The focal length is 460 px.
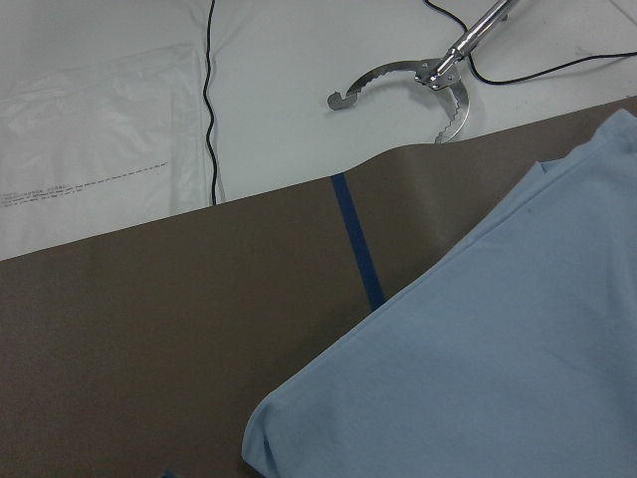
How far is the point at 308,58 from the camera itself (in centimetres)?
59.9

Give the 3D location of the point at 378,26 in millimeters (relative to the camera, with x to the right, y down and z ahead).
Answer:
(79, -286, 614)

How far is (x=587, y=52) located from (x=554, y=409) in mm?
468

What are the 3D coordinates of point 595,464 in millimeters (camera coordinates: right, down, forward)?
(138, 111, 229)

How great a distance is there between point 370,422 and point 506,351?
0.087 metres

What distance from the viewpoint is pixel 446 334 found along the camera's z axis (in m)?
0.275

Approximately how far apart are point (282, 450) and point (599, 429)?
0.541ft

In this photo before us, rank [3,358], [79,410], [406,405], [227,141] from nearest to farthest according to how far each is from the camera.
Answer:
[406,405], [79,410], [3,358], [227,141]

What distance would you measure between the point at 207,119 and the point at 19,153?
238 millimetres

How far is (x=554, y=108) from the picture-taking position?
0.503 metres

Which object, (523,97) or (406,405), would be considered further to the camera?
(523,97)

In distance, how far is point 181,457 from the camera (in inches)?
10.21

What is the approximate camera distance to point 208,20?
67.0 centimetres

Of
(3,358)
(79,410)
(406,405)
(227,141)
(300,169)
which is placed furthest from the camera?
(227,141)

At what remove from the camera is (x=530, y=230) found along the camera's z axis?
11.85 inches

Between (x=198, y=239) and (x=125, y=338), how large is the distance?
0.083m

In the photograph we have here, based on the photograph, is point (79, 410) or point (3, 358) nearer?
point (79, 410)

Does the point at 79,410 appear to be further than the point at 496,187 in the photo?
No

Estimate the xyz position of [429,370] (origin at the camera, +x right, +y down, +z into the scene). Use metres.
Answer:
(0.063, 0.074, 0.265)

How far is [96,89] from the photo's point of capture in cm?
61.7

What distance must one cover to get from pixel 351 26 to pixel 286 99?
15.5cm

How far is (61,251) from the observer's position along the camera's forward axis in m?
0.347

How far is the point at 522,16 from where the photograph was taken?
587 millimetres
